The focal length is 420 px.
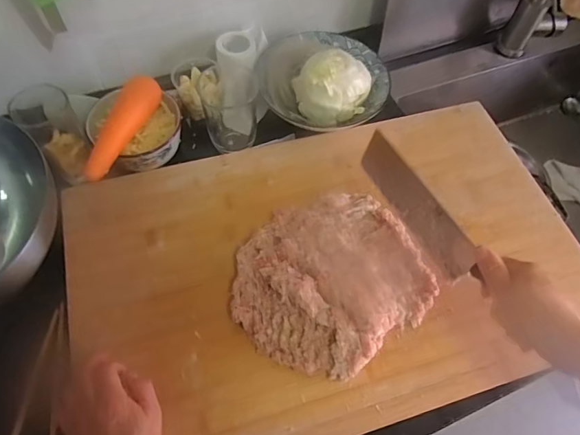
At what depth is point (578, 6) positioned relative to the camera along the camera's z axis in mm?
577

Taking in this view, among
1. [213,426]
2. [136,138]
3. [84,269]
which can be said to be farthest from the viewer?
[136,138]

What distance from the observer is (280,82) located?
629 mm

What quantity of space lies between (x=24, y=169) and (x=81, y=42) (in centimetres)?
18.6

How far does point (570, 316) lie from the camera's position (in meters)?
0.348

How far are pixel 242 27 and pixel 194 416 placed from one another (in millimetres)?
530

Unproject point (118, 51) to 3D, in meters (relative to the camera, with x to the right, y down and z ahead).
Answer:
(-0.237, -0.229, 0.589)

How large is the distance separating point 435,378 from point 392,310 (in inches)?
3.49

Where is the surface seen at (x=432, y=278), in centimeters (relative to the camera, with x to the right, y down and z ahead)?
(17.5, 7.5, 51.9)

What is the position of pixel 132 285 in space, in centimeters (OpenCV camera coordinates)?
(-18.9, 8.2, 50.9)

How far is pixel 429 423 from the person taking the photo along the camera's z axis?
0.469 meters

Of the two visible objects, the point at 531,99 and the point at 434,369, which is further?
the point at 531,99

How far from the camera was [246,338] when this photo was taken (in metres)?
0.490

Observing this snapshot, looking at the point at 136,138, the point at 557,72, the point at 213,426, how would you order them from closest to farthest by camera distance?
1. the point at 213,426
2. the point at 136,138
3. the point at 557,72

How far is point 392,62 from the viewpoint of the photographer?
31.88 inches

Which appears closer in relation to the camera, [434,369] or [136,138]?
[434,369]

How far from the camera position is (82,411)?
0.408 meters

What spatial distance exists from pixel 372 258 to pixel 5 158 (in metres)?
0.447

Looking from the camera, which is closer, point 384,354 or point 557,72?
point 384,354

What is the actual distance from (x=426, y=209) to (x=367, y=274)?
104 mm

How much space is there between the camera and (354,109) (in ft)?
1.988

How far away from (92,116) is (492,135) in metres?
0.573

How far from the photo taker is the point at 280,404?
0.459 meters
